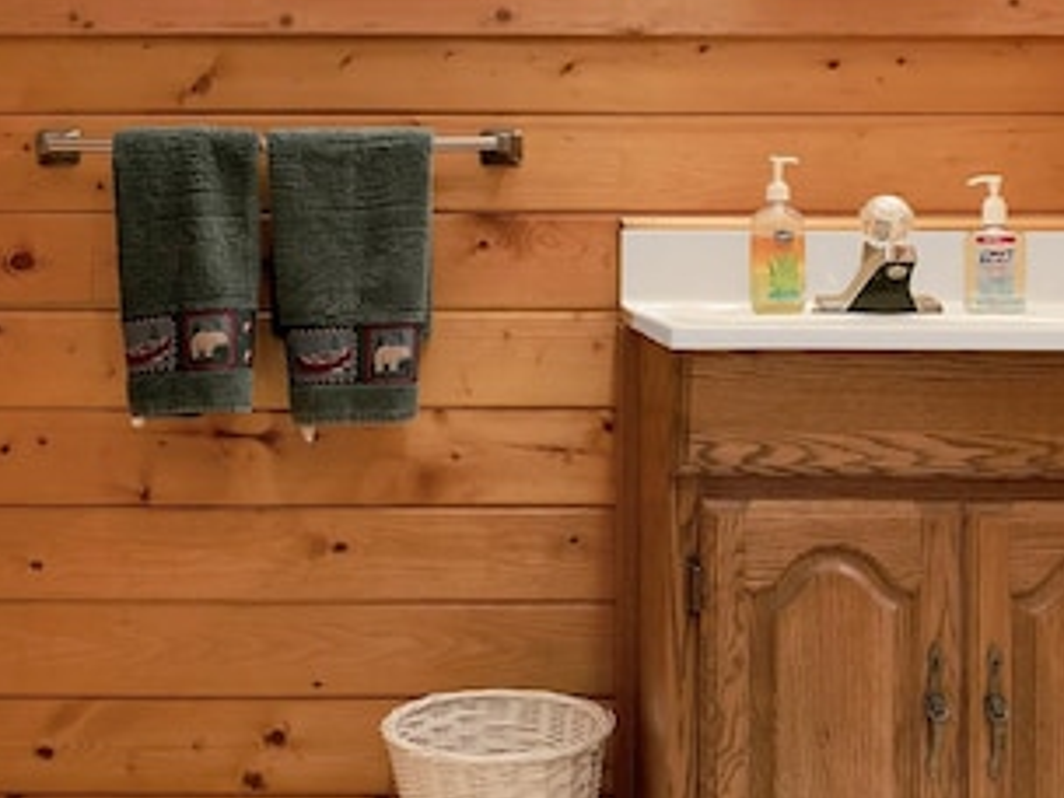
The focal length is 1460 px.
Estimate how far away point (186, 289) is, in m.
1.93
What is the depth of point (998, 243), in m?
1.93
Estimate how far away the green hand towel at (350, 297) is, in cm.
195.1
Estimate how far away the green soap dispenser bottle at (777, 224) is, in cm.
190.3
